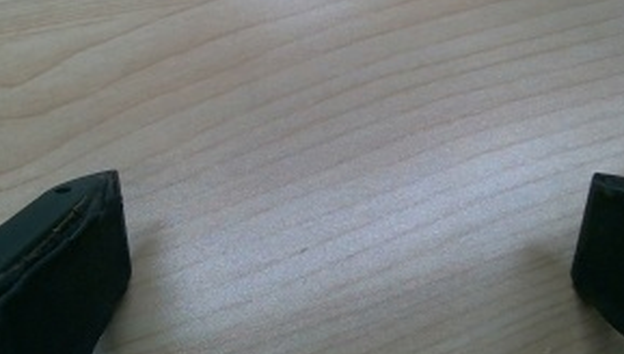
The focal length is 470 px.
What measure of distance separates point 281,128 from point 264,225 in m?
0.024

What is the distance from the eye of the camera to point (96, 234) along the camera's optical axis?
0.074 m

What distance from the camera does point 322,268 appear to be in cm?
9.6

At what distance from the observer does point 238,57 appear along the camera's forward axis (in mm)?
119

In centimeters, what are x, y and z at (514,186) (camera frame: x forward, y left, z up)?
(10.5, -4.5, -0.2)

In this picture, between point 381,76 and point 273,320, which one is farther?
point 381,76

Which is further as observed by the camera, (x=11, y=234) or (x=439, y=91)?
(x=439, y=91)

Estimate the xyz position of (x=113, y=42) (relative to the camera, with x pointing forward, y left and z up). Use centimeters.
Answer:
(12.1, 5.2, 3.5)

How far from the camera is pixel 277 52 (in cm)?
12.0

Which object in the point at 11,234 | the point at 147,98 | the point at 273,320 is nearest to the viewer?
the point at 11,234

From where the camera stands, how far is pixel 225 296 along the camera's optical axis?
94 mm

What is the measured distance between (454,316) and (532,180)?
0.037 m

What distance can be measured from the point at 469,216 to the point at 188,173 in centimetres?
6.3

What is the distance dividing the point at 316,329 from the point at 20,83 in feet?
0.309

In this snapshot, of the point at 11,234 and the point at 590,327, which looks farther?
the point at 590,327

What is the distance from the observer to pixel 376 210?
4.03 inches

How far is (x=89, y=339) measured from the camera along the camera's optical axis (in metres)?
0.073

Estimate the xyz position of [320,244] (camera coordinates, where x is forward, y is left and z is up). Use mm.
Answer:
(99, -2, -14)

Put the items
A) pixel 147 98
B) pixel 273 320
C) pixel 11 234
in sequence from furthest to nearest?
1. pixel 147 98
2. pixel 273 320
3. pixel 11 234

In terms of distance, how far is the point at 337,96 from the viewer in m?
0.115

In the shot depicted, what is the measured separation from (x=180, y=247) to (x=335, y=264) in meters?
0.033

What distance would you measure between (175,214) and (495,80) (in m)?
0.083

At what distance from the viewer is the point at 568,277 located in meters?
0.097
